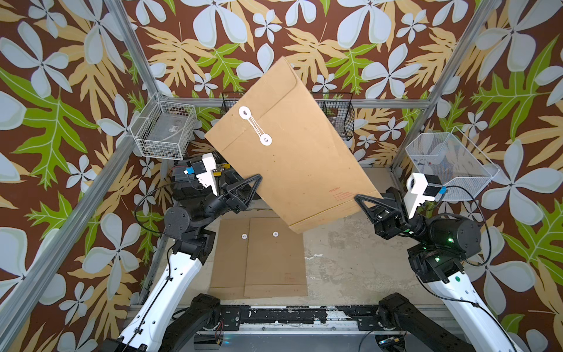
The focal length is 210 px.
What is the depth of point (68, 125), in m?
0.547
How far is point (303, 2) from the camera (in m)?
0.690
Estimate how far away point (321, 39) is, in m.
0.775
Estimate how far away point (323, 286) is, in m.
0.835
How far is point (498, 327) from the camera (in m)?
0.405
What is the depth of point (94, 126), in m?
0.626
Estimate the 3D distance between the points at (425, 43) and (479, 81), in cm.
22.8
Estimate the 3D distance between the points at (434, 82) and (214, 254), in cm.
117.5
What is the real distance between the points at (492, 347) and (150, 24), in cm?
124.3
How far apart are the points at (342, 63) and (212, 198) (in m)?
0.727
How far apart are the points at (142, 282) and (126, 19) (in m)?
0.955
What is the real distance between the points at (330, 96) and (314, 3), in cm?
33.6
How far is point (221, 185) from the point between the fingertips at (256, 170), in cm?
8.6
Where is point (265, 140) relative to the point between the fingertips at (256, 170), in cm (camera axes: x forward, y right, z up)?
-8.4, 2.9, 5.4
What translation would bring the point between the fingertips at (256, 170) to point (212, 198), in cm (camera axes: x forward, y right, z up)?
-0.9, -10.1, -6.4
